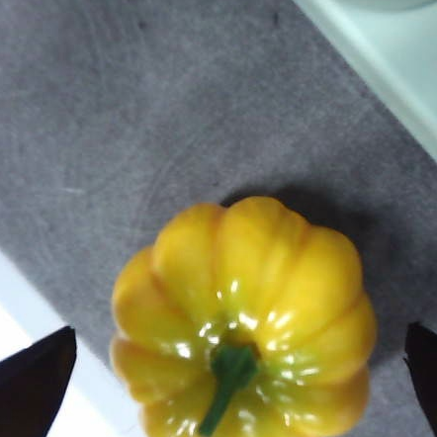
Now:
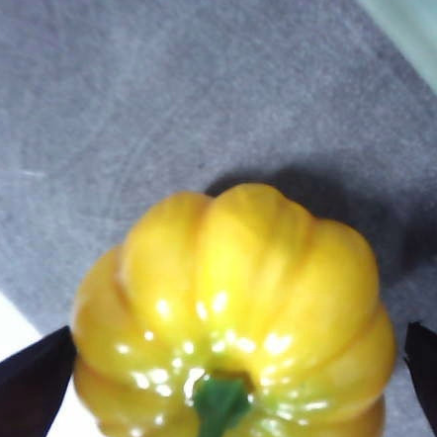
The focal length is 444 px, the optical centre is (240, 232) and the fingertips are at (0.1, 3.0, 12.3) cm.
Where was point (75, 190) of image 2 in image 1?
[109, 204]
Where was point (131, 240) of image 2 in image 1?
[163, 238]
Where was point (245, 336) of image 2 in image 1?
[254, 313]
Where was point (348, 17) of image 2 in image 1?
[336, 64]
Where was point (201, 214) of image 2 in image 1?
[218, 219]
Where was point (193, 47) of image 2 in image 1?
[211, 88]
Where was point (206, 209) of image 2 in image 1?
[222, 215]
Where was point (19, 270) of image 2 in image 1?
[57, 273]
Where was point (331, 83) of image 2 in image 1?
[324, 117]
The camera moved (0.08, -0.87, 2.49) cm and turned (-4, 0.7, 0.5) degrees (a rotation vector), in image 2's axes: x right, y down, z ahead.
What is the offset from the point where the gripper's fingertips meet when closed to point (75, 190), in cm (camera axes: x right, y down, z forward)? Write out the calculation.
In image 1: (109, 204)
Lens distortion: small
Corrected for the turn = (109, 204) rotated by (4, -0.7, -0.5) degrees = (102, 174)
Disparity in x = 102 − 75 = 27 px
Pixels from centre = 102 − 240 = -138 px
Depth = (focal length × move right − pixels from centre × move ahead) ÷ disparity = (444 × 0.08 − (-138) × 2.49) ÷ 27 = (35.52 − (-343.62)) ÷ 27 = 379.14 ÷ 27 = 14.0 cm
Right of the camera = (x − centre x) × depth ÷ focal length = (75 − 240) × 14.0 ÷ 444 = -5.2 cm
Down from the camera = (y − centre y) × depth ÷ focal length = (190 − 232) × 14.0 ÷ 444 = -1.3 cm
Offset = (right, down, depth) − fingertips = (-5.2, -1.3, 14.0) − (0.1, 3.0, 12.3) = (-5.3, -4.3, 1.7) cm
If I closed now, would that point be between the fingertips? no
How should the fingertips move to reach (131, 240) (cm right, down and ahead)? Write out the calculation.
In image 1: (163, 238)
Lens distortion: small
Corrected for the turn = (163, 238) rotated by (4, -0.7, -0.5) degrees = (157, 208)
Disparity in y = 208 − 240 = -32 px
Pixels from centre = 208 − 232 = -24 px
Depth = (focal length × move down − pixels from centre × move ahead) ÷ disparity = (444 × (-0.87) − (-24) × 2.49) ÷ (-32) = (-386.28 − (-59.76)) ÷ (-32) = -326.52 ÷ (-32) = 10.2 cm
Right of the camera = (x − centre x) × depth ÷ focal length = (131 − 240) × 10.2 ÷ 444 = -2.5 cm
Down from the camera = (y − centre y) × depth ÷ focal length = (240 − 232) × 10.2 ÷ 444 = 0.2 cm
Offset = (right, down, depth) − fingertips = (-2.5, 0.2, 10.2) − (0.1, 3.0, 12.3) = (-2.6, -2.8, -2.1) cm
If I closed now, would that point be between the fingertips? no
